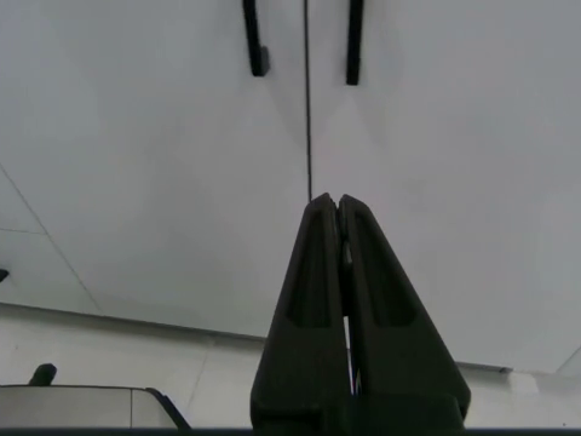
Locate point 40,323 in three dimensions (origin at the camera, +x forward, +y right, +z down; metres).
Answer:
(0.841, -0.519, 0.221)

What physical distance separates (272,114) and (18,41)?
241mm

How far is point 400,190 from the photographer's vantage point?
15.62 inches

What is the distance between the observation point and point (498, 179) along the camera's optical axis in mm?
365

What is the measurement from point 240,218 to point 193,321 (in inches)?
11.09

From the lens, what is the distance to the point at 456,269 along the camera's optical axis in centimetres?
46.1

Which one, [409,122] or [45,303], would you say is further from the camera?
[45,303]

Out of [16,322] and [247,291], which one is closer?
[247,291]

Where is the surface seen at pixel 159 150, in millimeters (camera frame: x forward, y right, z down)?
(425, -139, -71)

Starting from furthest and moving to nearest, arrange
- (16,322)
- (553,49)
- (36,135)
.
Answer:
(16,322) → (36,135) → (553,49)

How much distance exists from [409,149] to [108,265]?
0.474 metres

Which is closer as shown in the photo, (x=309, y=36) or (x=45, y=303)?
(x=309, y=36)

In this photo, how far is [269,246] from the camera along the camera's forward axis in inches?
19.57

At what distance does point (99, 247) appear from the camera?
22.67 inches

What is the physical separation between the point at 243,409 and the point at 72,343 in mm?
382

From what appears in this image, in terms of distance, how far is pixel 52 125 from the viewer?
0.432 metres

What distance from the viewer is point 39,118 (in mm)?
430

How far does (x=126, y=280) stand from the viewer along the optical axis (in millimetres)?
621

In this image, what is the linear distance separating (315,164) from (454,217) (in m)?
0.157

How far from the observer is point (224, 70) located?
1.134 ft

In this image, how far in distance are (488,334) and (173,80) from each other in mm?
516

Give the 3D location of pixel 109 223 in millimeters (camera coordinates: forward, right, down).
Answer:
(530, -238, 8)

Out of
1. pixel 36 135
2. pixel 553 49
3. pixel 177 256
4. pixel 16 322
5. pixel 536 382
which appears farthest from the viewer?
pixel 16 322
